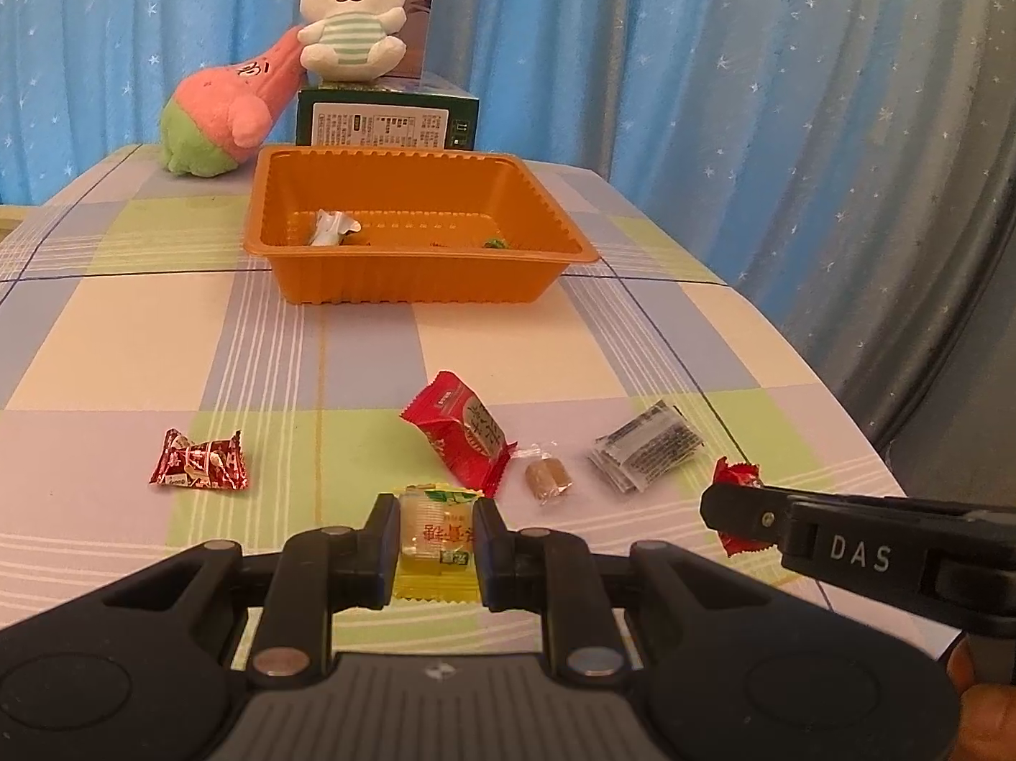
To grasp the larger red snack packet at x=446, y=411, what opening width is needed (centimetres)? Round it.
4 cm
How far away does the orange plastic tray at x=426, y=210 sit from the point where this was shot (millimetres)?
549 mm
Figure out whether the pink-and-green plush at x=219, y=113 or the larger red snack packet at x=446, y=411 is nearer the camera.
the larger red snack packet
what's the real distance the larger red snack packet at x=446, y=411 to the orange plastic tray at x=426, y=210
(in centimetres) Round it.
33 cm
